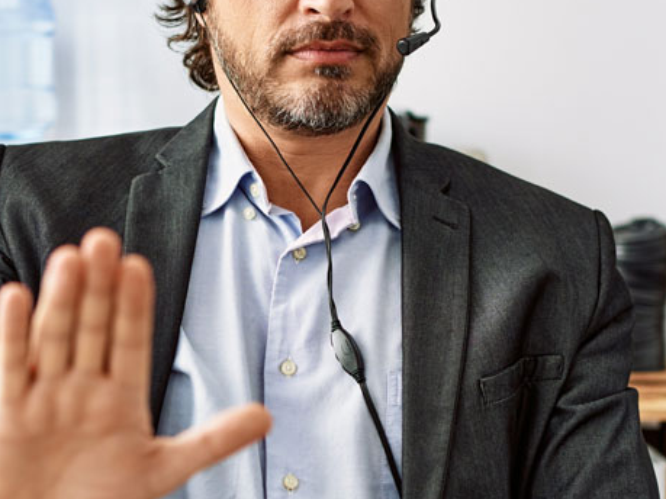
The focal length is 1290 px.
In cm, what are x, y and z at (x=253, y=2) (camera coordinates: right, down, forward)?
(-8, -25, 131)

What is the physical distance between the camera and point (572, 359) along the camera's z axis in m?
1.32

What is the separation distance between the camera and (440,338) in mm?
1281

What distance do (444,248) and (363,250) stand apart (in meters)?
0.09

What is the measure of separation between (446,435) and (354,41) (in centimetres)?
40

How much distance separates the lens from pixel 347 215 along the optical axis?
136 centimetres

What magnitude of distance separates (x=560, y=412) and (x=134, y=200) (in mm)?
482

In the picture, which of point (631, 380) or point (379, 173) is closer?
point (379, 173)

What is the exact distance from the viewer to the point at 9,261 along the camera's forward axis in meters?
1.29

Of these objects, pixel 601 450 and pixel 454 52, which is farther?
pixel 454 52

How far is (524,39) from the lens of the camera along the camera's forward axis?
210 cm

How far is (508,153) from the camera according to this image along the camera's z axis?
2.12 meters

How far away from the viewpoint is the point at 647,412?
1.82 m

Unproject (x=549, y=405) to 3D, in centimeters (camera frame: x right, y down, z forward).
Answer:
(22, 16, 131)

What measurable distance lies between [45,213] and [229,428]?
0.56 metres

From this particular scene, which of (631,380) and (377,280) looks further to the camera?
(631,380)

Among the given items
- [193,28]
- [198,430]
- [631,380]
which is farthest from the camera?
[631,380]

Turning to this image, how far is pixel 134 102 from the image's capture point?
209 cm

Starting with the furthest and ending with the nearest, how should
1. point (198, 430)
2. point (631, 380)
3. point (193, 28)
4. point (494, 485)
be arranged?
point (631, 380) > point (193, 28) > point (494, 485) > point (198, 430)

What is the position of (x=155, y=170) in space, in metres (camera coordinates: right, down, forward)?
(-0.19, -0.08, 1.35)

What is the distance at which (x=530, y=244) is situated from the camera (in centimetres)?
135

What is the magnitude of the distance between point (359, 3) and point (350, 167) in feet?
0.60

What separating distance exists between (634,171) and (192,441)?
146 centimetres
